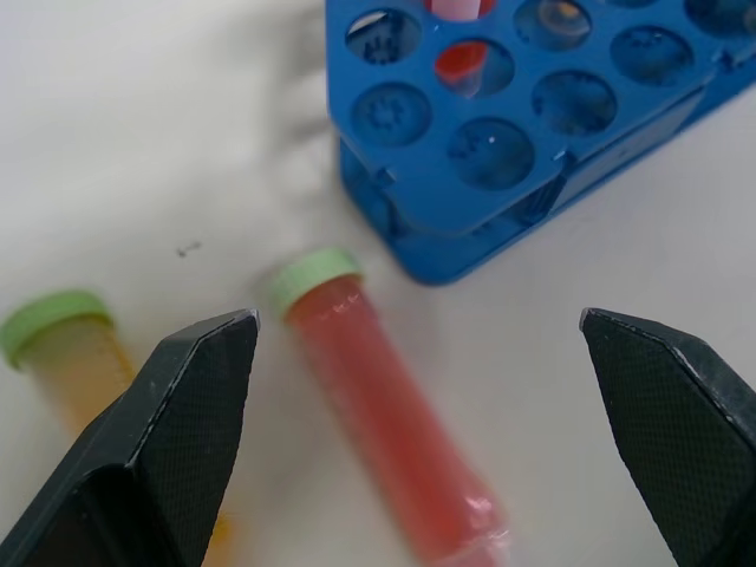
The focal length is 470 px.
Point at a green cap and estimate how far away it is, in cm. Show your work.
Position in the image: (326, 265)
Endpoints: (271, 298), (351, 255)
Size in pixels = sqrt((351 - 271)**2 + (298 - 255)**2) = 91 px
Real size ~ 3.1 cm
Distance from the camera = focal length * real size / size in pixels = 470 * 3.1 / 91 = 16.0 cm
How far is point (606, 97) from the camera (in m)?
0.156
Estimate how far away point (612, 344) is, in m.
0.088
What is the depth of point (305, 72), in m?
0.215
